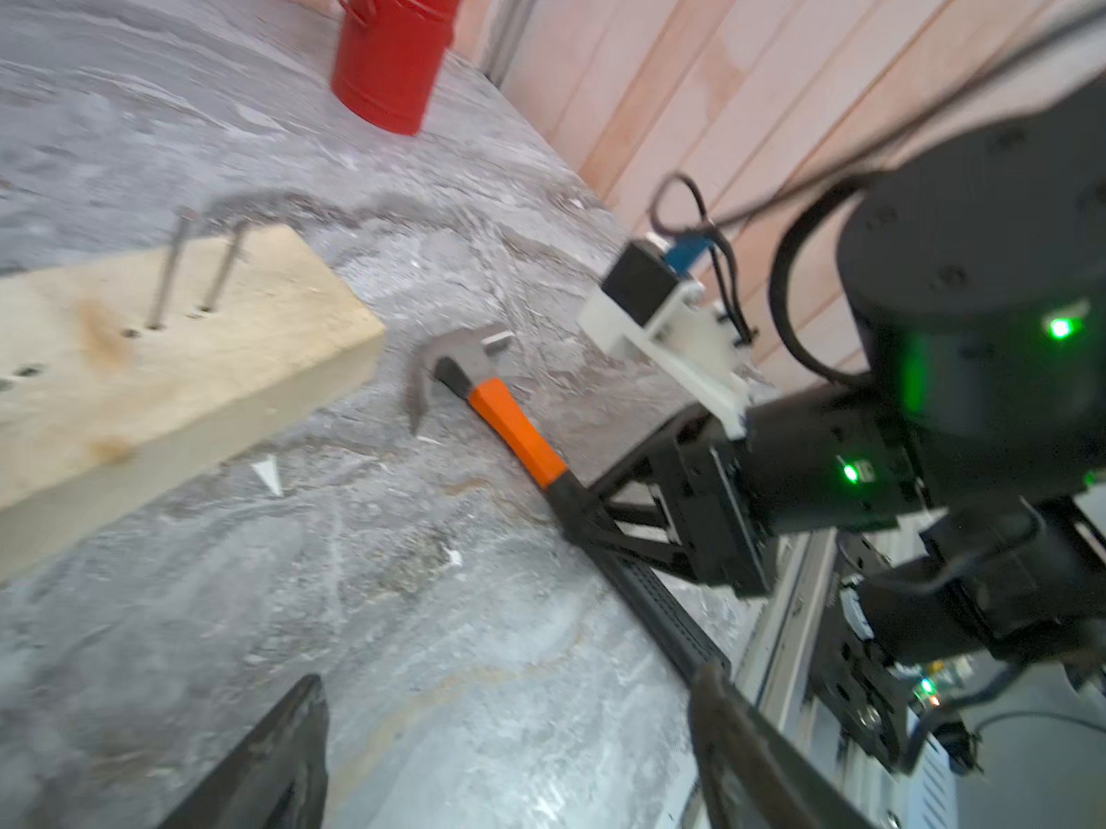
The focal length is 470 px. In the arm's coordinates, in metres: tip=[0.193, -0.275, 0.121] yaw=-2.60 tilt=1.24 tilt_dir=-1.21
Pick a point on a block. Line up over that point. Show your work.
Block: at (73, 374)
Where the gripper would land: (373, 765)
Gap right in the image: about -0.131 m
Gap up in the image: about 0.091 m
Image right, in the arm's axes = (cos(yaw), sin(yaw)) = (cos(-2.60), sin(-2.60)) = (-0.857, -0.516)
Image up, in the arm's axes = (-sin(yaw), cos(yaw)) = (0.516, -0.857)
Move = gap right * image right + gap up * image up = -0.131 * (-0.857, -0.516) + 0.091 * (0.516, -0.857) = (0.159, -0.010) m
Goal = tip + move = (0.193, -0.275) + (0.159, -0.010) = (0.352, -0.285) m
Length of the move = sqrt(0.159^2 + (-0.010)^2) = 0.159 m
Lined up already (within 0.02 m)? 0.159 >= 0.02, so no
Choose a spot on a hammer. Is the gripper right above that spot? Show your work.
Hammer: at (513, 423)
Where the gripper would land: (373, 765)
Gap right in the image: about 0.049 m
Gap up in the image: about 0.159 m
Image right, in the arm's axes = (cos(yaw), sin(yaw)) = (cos(-2.60), sin(-2.60)) = (-0.857, -0.516)
Image up, in the arm's axes = (-sin(yaw), cos(yaw)) = (0.516, -0.857)
Move = gap right * image right + gap up * image up = 0.049 * (-0.857, -0.516) + 0.159 * (0.516, -0.857) = (0.040, -0.162) m
Goal = tip + move = (0.193, -0.275) + (0.040, -0.162) = (0.233, -0.437) m
Length of the move = sqrt(0.040^2 + (-0.162)^2) = 0.167 m
Lined up (within 0.02 m)? 0.167 >= 0.02, so no
